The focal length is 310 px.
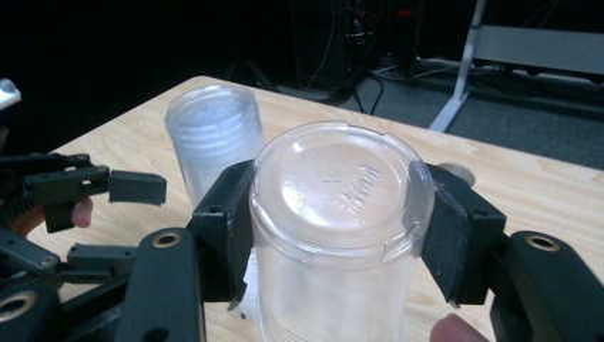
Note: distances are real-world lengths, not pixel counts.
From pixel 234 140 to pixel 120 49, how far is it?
1051 millimetres

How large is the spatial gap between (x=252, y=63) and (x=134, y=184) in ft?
4.76

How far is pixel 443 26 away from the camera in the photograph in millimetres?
1834

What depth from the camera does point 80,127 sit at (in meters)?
0.93

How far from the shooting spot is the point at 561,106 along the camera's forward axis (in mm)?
1509

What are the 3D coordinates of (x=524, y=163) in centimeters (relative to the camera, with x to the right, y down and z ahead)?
(27.2, -0.9, 37.5)

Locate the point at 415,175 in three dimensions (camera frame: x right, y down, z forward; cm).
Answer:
(2.9, 0.1, 7.9)

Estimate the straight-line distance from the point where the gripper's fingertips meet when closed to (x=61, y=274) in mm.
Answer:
152

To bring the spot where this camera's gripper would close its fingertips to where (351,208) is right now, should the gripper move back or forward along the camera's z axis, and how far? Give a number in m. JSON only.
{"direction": "back", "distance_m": 0.040}

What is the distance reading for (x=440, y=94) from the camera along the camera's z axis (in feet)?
5.58

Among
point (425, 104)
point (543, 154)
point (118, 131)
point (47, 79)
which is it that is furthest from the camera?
point (425, 104)

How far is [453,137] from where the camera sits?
16.76 inches

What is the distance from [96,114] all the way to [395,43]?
1682 millimetres

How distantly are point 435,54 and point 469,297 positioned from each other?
219.7cm

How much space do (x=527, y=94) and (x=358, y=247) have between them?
198.4 centimetres

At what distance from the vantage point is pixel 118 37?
96.6 cm

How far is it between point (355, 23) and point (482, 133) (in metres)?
0.90

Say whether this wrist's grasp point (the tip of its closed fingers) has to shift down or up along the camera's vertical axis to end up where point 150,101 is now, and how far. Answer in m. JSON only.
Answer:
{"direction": "up", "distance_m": 0.139}

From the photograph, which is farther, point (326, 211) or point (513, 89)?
point (513, 89)

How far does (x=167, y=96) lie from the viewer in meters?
0.61

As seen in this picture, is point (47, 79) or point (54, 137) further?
point (54, 137)

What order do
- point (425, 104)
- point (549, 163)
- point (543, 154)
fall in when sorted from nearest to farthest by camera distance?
point (549, 163)
point (543, 154)
point (425, 104)

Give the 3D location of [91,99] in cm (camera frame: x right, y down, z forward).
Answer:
(-64.0, -21.9, 93.8)

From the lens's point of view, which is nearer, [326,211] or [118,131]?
[326,211]

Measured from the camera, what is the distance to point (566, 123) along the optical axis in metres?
1.41

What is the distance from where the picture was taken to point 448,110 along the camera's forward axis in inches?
59.82

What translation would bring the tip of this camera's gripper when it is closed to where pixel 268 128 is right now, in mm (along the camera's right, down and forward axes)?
(-60, -72, 372)
